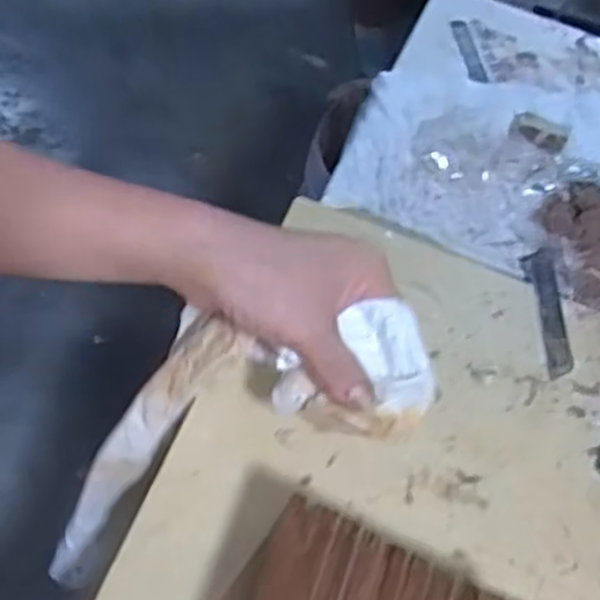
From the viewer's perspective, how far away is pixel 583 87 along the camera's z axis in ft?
2.425

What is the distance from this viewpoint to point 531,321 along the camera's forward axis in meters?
0.579

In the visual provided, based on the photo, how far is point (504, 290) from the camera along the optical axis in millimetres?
589

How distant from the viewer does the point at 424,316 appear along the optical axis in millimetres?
567

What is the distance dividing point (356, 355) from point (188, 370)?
100 millimetres

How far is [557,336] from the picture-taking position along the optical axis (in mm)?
577

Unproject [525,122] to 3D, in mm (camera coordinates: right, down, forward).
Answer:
(170, -136, 681)

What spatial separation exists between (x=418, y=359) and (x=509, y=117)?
34.9cm

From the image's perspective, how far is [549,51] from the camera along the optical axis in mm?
753

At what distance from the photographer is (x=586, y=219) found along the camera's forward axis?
64.2 centimetres

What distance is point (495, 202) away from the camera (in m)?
0.650

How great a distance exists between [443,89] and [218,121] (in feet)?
4.421

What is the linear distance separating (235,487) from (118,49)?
1618mm

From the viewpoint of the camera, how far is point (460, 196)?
0.646 metres

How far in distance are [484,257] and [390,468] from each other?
198 millimetres

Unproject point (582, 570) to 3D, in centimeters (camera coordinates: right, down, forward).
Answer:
(16.3, 16.3, 48.6)

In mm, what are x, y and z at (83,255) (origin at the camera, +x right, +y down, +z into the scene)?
(-104, -21, 362)
